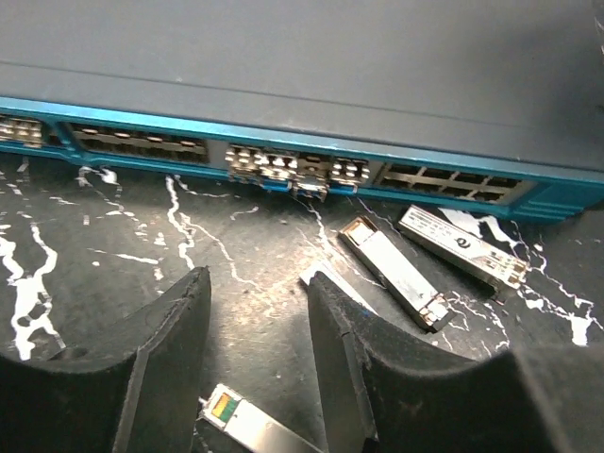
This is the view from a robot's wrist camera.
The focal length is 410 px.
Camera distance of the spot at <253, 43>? ~173 mm
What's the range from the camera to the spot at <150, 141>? ~171 mm
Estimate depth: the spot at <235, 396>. ~157 mm
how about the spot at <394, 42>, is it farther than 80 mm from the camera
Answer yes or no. Yes
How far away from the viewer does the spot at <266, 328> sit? ~173 mm
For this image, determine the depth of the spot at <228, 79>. ~165 mm
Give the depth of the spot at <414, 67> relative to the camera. ~178 mm
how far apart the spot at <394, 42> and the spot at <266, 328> ~136 mm
